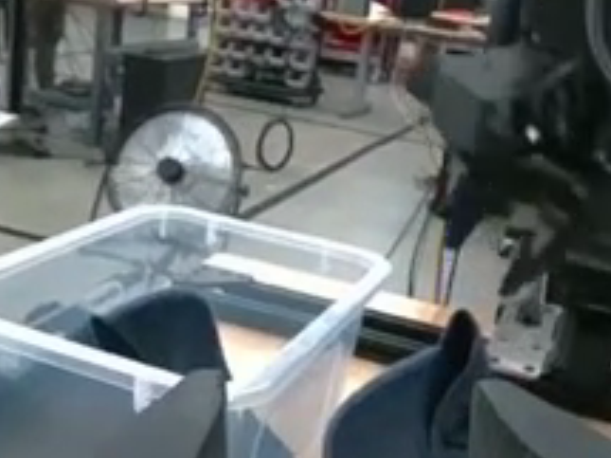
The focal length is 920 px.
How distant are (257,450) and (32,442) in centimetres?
12.1

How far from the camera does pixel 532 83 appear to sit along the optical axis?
44.7cm

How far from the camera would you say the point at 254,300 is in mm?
660

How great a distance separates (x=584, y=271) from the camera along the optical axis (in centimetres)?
78.0

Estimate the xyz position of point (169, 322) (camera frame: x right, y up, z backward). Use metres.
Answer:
(-0.086, -0.059, -0.571)

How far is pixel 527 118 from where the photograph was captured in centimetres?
45.6

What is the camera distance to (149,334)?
1.874ft

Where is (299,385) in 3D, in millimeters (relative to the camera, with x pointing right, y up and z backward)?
(-4, -88, -513)

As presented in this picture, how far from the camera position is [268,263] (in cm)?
66.4

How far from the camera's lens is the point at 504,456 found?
3.64 inches

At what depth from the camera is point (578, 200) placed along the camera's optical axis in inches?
19.12

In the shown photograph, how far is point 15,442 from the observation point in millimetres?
489

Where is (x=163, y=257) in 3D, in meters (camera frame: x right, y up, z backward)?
(-0.106, -0.021, -0.680)
